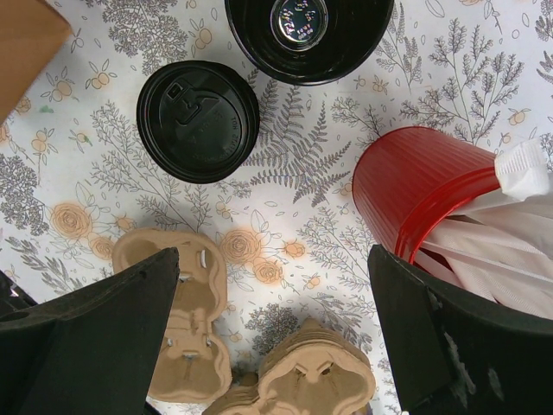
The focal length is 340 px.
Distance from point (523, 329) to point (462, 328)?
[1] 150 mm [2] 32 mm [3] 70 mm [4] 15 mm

[4] 15 mm

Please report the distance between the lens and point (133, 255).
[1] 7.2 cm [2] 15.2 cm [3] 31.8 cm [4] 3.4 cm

[3] 31.8 cm

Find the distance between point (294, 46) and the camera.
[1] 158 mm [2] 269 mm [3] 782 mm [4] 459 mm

[2] 269 mm

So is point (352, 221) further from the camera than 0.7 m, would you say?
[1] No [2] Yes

[1] No

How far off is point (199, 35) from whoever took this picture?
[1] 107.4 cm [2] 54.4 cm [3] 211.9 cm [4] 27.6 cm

[4] 27.6 cm

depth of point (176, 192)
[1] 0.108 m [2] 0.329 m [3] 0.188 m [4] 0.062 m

[2] 0.329 m

